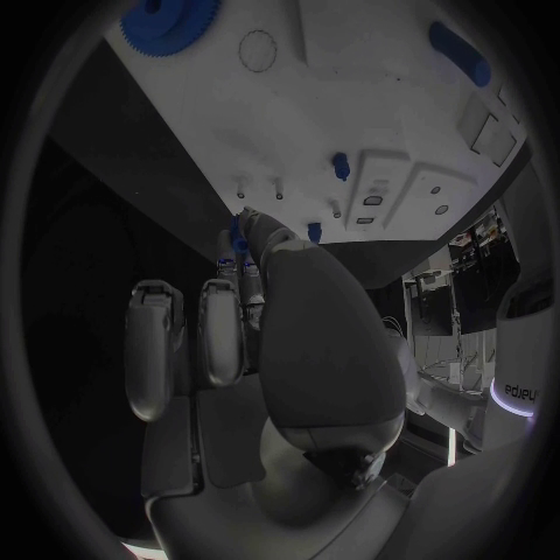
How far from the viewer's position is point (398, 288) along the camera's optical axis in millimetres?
1197

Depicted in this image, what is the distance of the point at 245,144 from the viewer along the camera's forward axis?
116 millimetres

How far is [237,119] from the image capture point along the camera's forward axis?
9.6 centimetres

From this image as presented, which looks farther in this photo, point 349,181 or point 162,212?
point 162,212

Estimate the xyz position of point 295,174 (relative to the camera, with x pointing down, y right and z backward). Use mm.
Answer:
(-87, 20, -147)

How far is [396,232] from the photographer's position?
22.2 centimetres

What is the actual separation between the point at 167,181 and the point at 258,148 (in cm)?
11.5

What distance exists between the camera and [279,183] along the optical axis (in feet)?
0.518

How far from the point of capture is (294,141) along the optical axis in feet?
0.377

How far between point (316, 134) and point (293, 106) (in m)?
0.029

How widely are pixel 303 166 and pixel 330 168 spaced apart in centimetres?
2.7

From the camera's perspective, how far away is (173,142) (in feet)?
0.344

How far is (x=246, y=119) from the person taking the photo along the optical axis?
9.7 centimetres

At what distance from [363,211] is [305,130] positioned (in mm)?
119

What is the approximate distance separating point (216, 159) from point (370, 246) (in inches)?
11.61

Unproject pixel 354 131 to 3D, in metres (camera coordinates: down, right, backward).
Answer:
(-0.099, 0.065, -0.098)

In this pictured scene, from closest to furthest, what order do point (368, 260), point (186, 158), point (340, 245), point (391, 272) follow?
point (186, 158), point (340, 245), point (368, 260), point (391, 272)

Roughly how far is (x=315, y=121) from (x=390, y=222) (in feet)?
0.543

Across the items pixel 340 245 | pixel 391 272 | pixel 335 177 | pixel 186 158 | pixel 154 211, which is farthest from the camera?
pixel 391 272

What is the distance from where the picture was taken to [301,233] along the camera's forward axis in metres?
0.252

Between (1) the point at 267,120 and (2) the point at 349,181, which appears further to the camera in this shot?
(2) the point at 349,181

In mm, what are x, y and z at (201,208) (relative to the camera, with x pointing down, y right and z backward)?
(-80, -105, -196)

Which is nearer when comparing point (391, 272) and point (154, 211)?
point (154, 211)
